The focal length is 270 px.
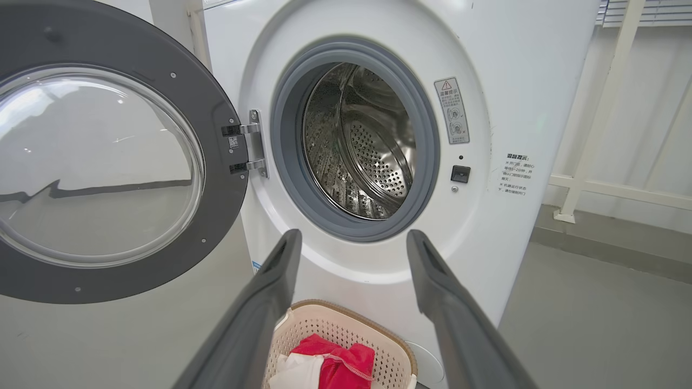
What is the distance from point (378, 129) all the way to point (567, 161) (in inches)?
34.67

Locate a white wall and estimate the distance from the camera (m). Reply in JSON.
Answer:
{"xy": [638, 108], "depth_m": 0.910}

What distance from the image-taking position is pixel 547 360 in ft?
1.96

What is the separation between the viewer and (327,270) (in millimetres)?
551

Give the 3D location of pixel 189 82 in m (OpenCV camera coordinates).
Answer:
(-0.256, -0.222, 0.429)

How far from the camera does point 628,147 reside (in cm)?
96.3

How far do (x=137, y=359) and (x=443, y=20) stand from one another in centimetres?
87.9

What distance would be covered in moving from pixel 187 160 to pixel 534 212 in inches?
20.73

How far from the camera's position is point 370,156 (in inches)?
31.70

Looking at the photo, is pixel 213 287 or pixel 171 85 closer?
pixel 171 85

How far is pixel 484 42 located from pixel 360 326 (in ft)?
1.64

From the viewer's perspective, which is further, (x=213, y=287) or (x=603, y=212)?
(x=603, y=212)

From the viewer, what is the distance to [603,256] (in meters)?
0.93

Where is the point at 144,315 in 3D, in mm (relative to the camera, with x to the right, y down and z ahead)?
(-568, 278, 739)

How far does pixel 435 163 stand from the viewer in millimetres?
365

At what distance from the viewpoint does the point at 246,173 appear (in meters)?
0.55

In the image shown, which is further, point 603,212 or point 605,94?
point 603,212

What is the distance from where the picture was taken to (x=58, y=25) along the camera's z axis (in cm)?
31.0
